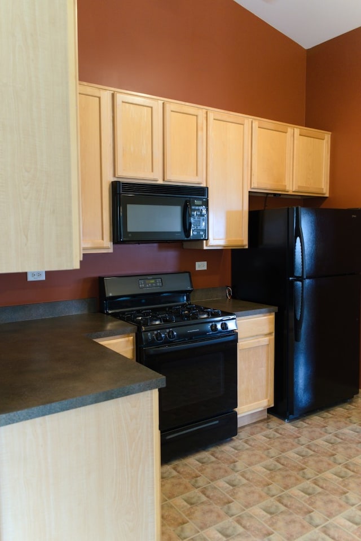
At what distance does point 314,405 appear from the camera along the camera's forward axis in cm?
324

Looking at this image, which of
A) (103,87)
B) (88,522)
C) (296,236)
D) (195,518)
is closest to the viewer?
(88,522)

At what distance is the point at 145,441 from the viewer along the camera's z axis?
150 centimetres

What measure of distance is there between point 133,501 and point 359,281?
2660mm

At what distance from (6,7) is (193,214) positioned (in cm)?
196

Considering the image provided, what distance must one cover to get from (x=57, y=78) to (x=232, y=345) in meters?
2.08

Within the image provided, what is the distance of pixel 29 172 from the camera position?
1150mm

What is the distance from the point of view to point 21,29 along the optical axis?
112 centimetres

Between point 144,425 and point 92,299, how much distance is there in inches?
60.9

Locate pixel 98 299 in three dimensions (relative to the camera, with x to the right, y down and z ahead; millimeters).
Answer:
(-576, 207, 2947)

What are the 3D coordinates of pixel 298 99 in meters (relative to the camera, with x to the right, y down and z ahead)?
(1.13, -1.64, 3.99)

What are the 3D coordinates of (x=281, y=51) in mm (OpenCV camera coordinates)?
(920, -1994, 3791)

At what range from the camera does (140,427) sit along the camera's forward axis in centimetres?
148

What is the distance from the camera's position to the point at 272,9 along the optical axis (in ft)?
11.4

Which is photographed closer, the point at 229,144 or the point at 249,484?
the point at 249,484

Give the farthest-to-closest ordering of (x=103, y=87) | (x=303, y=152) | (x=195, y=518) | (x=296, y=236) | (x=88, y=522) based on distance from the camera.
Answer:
(x=303, y=152) → (x=296, y=236) → (x=103, y=87) → (x=195, y=518) → (x=88, y=522)

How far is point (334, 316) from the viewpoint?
3279mm

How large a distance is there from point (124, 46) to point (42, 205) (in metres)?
2.26

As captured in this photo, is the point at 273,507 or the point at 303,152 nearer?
the point at 273,507

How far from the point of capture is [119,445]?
1441mm

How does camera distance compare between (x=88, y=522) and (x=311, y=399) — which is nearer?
(x=88, y=522)

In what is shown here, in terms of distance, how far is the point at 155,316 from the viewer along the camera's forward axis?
2746 mm

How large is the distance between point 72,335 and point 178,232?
42.9 inches
